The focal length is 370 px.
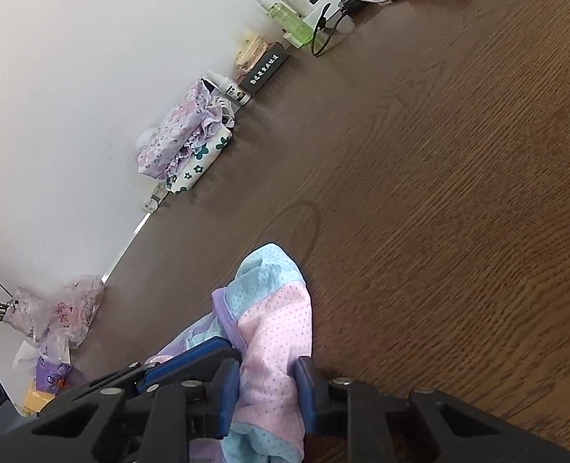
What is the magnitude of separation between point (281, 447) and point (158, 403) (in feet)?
0.208

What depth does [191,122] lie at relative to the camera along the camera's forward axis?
54.2cm

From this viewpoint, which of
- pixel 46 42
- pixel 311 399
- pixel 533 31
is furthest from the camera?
pixel 46 42

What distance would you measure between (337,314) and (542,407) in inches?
4.19

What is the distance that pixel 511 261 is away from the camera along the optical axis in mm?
116

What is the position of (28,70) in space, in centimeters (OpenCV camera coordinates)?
(-57.4, -39.6, 64.2)

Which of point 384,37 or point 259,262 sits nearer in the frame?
point 259,262

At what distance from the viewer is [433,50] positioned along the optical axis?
24.1 centimetres

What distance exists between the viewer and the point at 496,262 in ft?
0.396

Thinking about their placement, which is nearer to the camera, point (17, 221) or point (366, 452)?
point (366, 452)

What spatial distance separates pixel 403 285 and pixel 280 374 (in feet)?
0.209

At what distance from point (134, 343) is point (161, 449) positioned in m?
0.406

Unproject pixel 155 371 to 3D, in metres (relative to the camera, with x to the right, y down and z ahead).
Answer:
(-0.075, 0.080, 0.193)

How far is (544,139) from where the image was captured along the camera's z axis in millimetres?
128

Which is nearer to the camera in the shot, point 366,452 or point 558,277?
point 366,452

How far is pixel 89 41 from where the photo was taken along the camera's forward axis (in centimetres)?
64.3

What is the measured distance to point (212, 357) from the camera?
0.550 feet

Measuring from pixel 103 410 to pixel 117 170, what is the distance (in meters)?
0.850

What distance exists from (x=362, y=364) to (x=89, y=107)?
822mm

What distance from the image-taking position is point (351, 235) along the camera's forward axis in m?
0.200

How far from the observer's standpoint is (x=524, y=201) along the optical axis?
12.4 cm

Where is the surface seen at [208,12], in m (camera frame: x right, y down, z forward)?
(-0.147, -0.456, 0.654)

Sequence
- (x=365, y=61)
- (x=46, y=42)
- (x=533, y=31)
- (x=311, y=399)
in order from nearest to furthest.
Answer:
1. (x=311, y=399)
2. (x=533, y=31)
3. (x=365, y=61)
4. (x=46, y=42)
